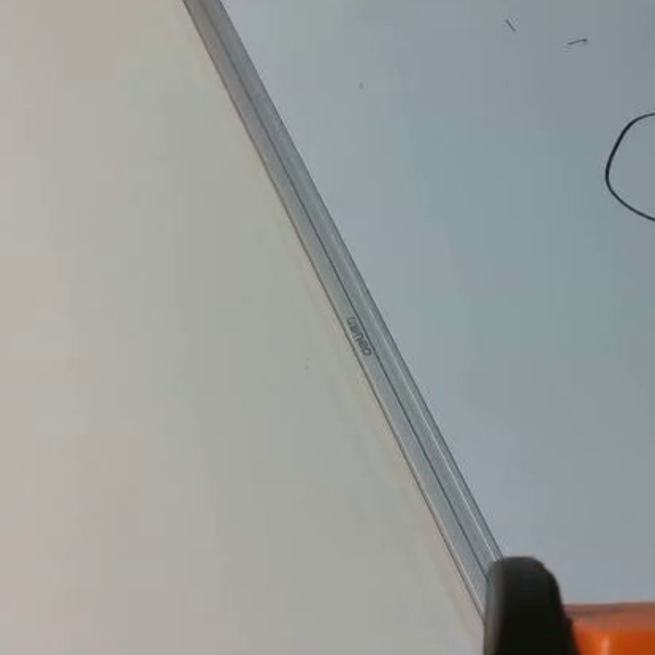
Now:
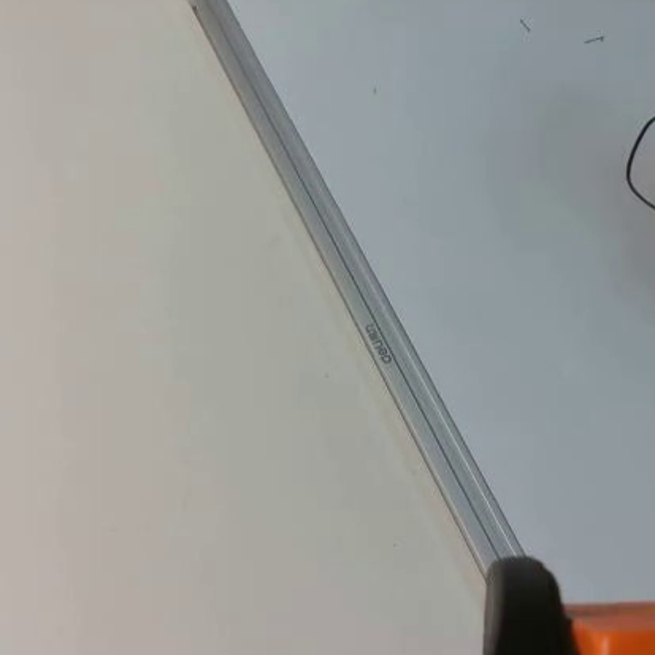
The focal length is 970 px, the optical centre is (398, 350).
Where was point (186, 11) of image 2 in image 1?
[175, 1]
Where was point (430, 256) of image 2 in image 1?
[413, 252]
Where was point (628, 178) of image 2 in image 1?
[607, 179]
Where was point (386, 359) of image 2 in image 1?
[366, 351]
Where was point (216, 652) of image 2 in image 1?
[196, 637]
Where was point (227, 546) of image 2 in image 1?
[208, 534]
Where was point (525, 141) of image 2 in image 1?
[508, 141]
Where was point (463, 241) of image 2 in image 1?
[445, 239]
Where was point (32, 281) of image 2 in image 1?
[18, 268]
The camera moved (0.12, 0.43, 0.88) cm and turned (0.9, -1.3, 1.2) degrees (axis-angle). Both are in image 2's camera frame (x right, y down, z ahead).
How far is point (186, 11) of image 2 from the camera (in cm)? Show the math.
Match in image 1: (175, 1)
Lens distortion: small
Without the rotation = (175, 1) rotated by (-0.9, 1.3, -1.2) degrees = (192, 24)
Parallax in y = 24 - 11 = 13 px
Pixels from centre = 24 - 350 = -326 px
Depth = (focal length * move down - pixels from centre * move ahead) / parallax = (970 * 0.43 - (-326) * 0.88) / 13 = (417.1 - (-286.88)) / 13 = 703.98 / 13 = 54.2 cm
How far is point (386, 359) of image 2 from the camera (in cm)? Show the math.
Match in image 1: (366, 351)
Lens distortion: small
Without the rotation = (366, 351) rotated by (-0.9, 1.3, -1.2) degrees = (388, 367)
Parallax in y = 367 - 359 = 8 px, too small to triangulate
Depth by eye: about 43.2 cm
